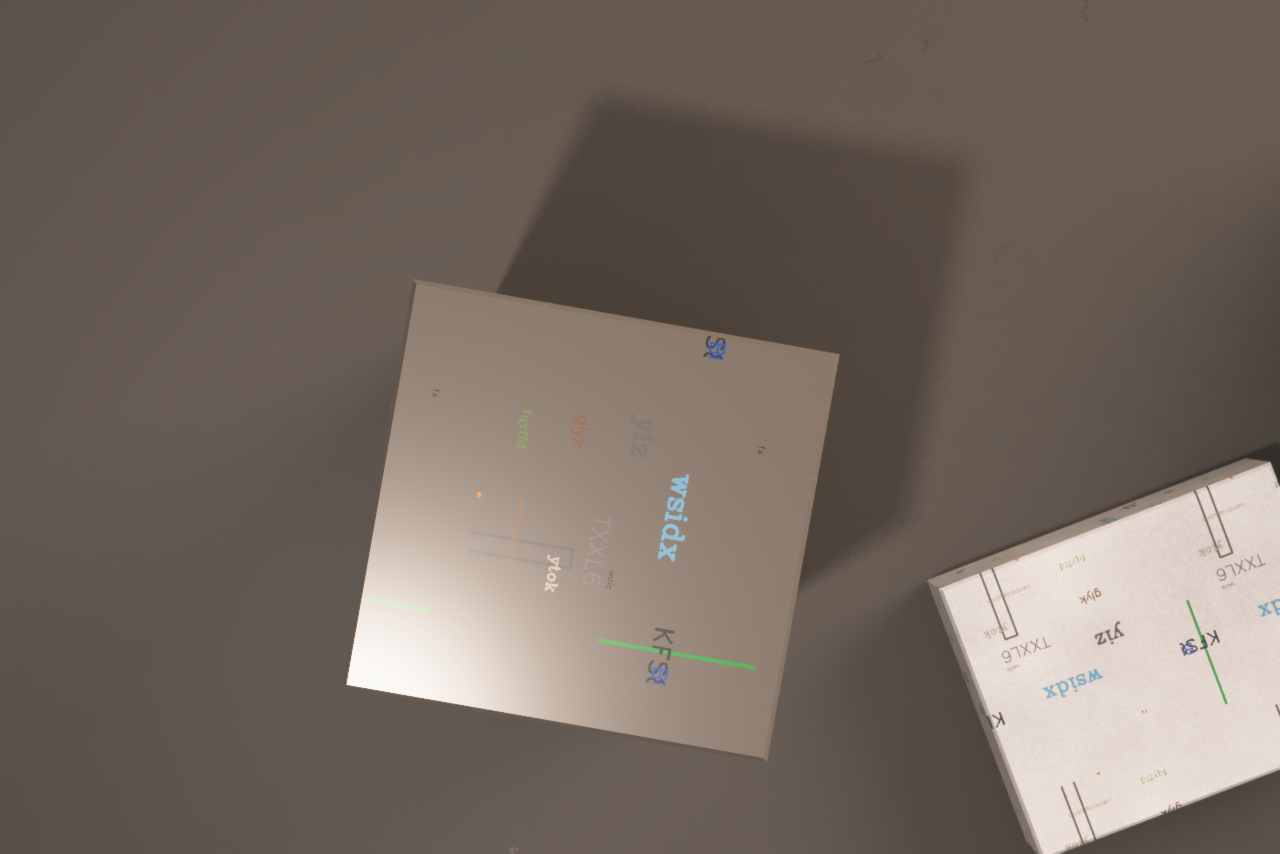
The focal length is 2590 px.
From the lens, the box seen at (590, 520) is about 433 millimetres away.
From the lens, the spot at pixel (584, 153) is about 642 millimetres away.
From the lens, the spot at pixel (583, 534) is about 434 millimetres away.
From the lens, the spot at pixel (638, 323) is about 433 millimetres away.
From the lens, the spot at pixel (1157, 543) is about 617 millimetres away.
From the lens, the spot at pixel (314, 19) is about 642 millimetres away.
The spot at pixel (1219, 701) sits 618 millimetres from the camera.
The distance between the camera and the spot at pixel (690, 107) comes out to 642 millimetres.
